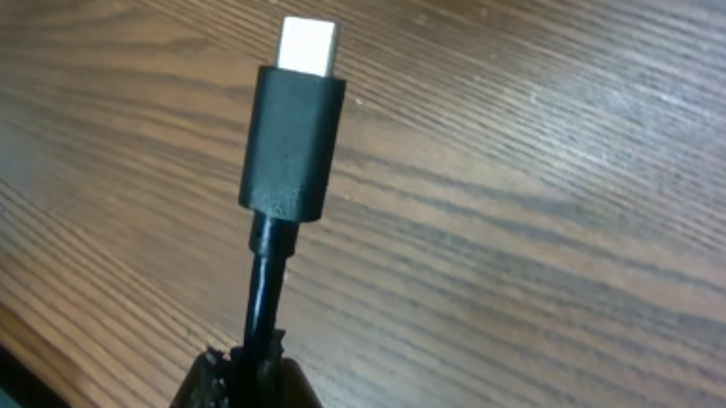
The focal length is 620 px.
Query: which one closer to camera, point [656, 399] or point [69, 93]? Format: JSON
Result: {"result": "point [656, 399]"}
Query: So how far is point [116, 267] from point [135, 23] in millimetres? Format: JSON
Result: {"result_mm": 127}
Query: i need the depth for point [135, 23]
Report lengths in millimetres. Format: JSON
Result: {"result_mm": 298}
Query: What's the depth of point [131, 140] in this frame in millimetres? Format: JSON
Result: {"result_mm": 299}
